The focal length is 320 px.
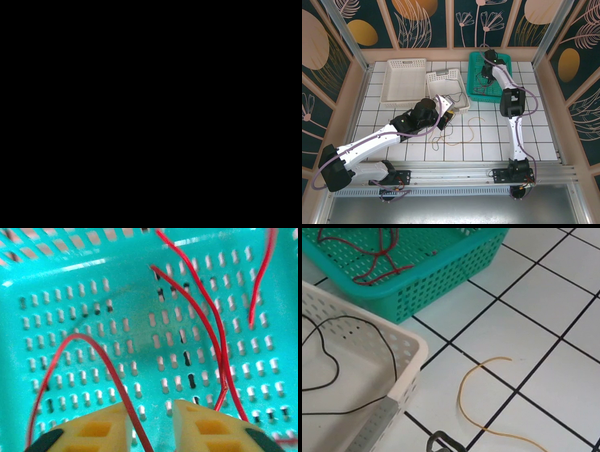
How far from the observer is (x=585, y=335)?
1.325 ft

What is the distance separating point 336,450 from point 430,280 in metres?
0.20

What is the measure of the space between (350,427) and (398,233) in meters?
0.31

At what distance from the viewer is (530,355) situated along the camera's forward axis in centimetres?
38.4

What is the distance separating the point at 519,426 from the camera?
32.9 cm

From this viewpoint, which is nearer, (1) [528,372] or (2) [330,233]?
(1) [528,372]

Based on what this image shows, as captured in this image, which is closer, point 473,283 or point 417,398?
point 417,398

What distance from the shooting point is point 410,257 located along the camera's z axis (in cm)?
47.7

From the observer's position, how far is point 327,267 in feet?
1.02

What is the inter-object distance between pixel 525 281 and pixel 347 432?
307mm

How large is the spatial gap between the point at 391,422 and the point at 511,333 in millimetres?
187

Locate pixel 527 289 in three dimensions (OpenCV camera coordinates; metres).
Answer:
(0.108, -0.070, 0.450)

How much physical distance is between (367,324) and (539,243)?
0.33 metres

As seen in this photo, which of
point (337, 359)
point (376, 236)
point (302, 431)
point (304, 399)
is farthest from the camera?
point (376, 236)

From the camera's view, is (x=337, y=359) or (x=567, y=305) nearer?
(x=337, y=359)

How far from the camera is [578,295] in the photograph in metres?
0.45

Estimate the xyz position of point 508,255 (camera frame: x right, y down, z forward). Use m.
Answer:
(0.088, -0.127, 0.491)

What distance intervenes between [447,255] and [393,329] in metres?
0.10

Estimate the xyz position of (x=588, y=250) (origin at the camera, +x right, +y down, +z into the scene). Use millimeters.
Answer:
(218, -142, 505)

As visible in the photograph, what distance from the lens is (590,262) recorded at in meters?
0.49

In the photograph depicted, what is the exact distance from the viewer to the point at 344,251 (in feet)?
1.58

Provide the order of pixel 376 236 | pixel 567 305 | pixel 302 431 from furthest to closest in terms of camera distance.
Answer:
pixel 376 236, pixel 567 305, pixel 302 431

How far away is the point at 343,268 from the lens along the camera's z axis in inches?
18.09
